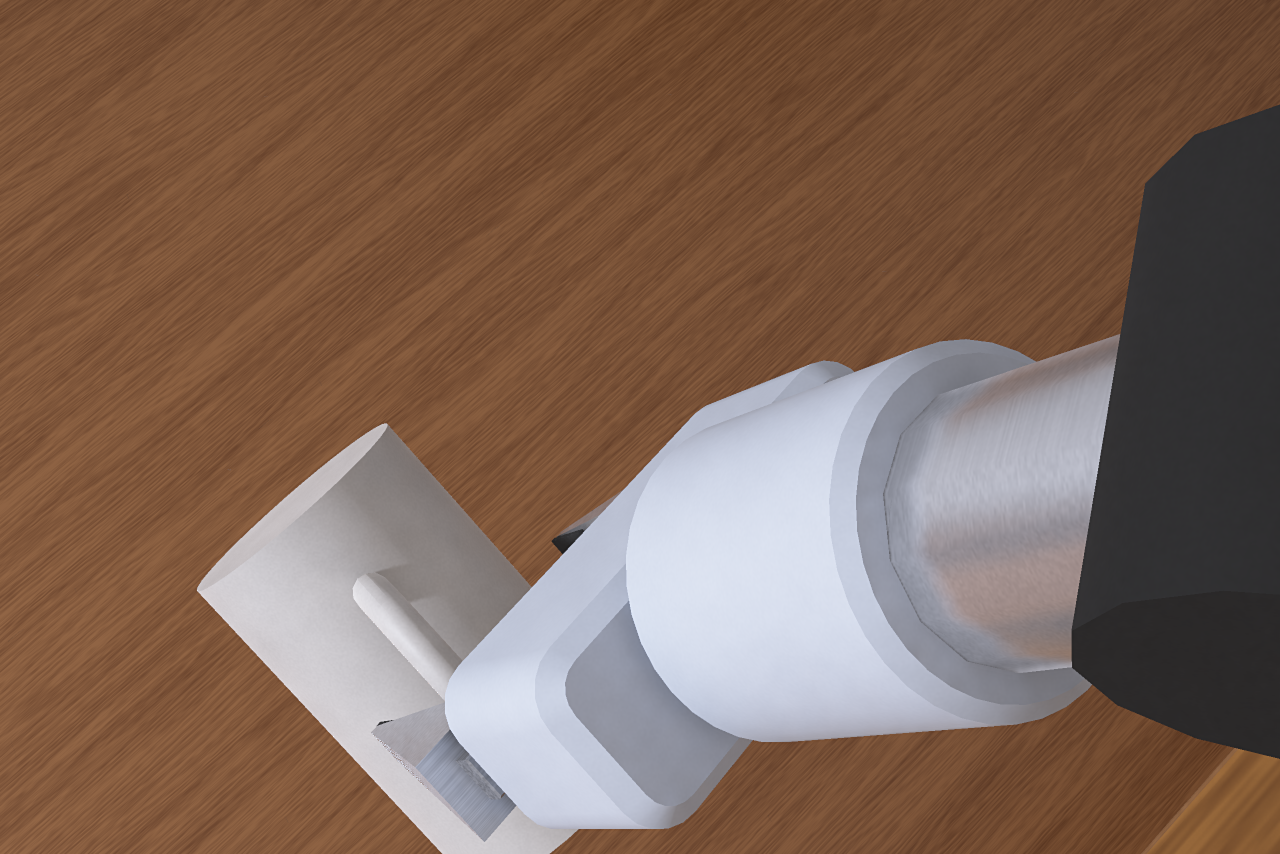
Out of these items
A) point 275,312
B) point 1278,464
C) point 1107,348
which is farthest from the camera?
point 275,312

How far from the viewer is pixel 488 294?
1.589 meters

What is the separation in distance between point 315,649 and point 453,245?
3.787 feet

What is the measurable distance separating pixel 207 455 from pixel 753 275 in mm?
496

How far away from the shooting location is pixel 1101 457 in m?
0.236

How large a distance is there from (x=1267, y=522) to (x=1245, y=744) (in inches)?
2.24

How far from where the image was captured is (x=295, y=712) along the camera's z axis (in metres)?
1.438

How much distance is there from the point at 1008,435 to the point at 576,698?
110mm

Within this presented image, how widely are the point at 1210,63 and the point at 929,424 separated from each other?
1518 millimetres

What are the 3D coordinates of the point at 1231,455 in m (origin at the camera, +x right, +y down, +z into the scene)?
(0.069, 0.003, 0.212)

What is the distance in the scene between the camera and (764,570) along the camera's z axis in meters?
0.302

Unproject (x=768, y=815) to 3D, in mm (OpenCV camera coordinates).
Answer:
(100, 301, 1402)

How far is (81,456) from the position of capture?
152.9cm

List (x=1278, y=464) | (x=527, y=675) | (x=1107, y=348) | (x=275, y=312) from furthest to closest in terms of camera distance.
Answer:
1. (x=275, y=312)
2. (x=527, y=675)
3. (x=1107, y=348)
4. (x=1278, y=464)

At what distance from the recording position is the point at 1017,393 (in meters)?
0.268

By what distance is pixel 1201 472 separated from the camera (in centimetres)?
21.4

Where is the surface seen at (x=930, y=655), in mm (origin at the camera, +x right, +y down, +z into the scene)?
(46, 36, 286)

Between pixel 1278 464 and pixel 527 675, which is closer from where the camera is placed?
pixel 1278 464

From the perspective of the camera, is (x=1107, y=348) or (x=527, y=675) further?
(x=527, y=675)

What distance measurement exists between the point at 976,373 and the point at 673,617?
7.2 centimetres

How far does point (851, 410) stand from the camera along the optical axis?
29.1 centimetres

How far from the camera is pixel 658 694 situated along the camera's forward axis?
345 mm
